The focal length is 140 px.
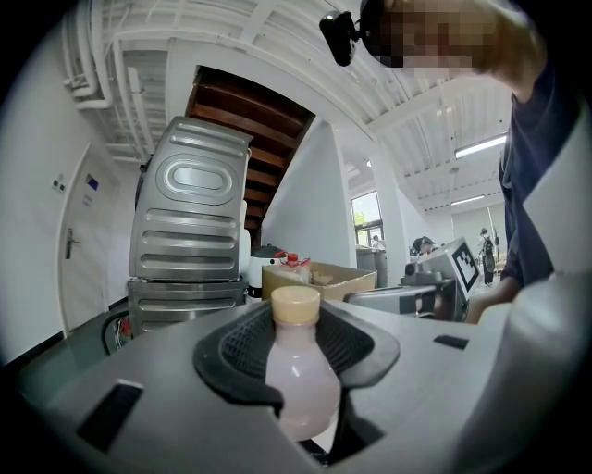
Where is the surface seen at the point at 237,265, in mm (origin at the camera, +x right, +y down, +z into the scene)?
(-273, 139, 613)

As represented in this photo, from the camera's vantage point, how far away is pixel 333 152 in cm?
124.2

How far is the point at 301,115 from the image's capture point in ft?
4.360

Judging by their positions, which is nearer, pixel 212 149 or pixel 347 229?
pixel 212 149

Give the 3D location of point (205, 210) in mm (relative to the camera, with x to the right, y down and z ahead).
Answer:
(-403, -110, 557)

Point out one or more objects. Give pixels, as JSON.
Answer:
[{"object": "bottle", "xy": [298, 369]}]

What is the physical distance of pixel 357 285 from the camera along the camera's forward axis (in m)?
0.659

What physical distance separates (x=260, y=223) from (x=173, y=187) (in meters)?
1.895

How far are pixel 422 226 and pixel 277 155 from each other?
20.675ft

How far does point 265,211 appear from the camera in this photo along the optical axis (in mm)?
2143

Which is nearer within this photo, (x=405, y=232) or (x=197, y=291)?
(x=197, y=291)

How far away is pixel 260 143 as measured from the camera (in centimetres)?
140.2

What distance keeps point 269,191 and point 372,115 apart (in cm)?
173.9

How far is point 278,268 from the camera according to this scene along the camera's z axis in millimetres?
813

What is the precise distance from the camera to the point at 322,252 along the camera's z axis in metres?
1.303

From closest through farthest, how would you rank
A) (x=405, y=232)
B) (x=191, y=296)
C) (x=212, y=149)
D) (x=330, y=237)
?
(x=191, y=296) → (x=212, y=149) → (x=330, y=237) → (x=405, y=232)

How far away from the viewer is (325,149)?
52.63 inches

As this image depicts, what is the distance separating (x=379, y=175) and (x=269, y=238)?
1901 mm
